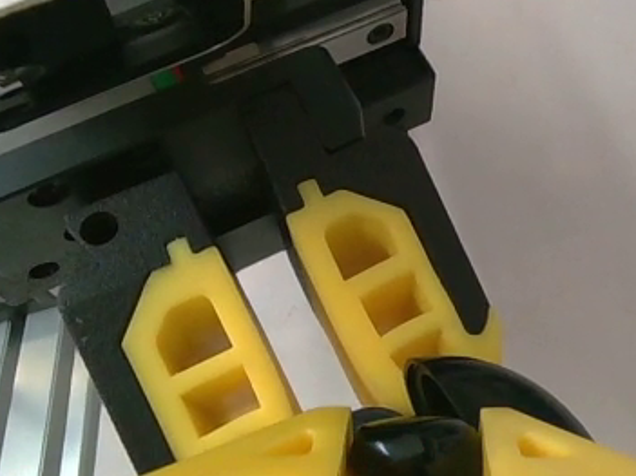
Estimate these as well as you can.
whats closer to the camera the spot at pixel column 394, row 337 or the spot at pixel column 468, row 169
the spot at pixel column 394, row 337
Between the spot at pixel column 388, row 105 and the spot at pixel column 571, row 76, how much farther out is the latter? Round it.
7 inches
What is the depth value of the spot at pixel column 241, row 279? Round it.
13 inches
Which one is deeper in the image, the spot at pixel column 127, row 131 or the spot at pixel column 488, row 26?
the spot at pixel column 488, row 26
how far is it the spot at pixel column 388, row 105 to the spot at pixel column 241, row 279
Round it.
8 inches
